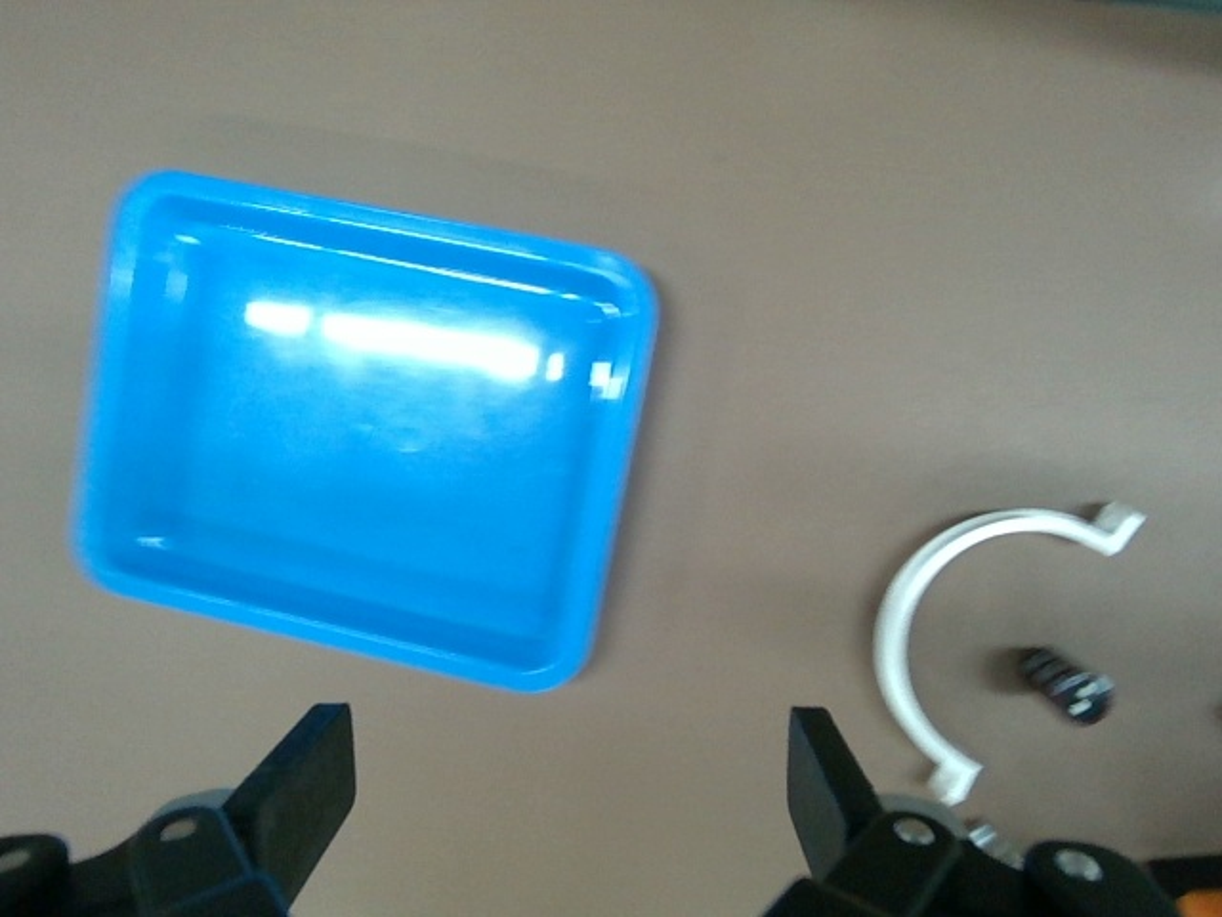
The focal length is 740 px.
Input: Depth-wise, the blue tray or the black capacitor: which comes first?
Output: The black capacitor
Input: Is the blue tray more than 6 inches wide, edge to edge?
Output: Yes
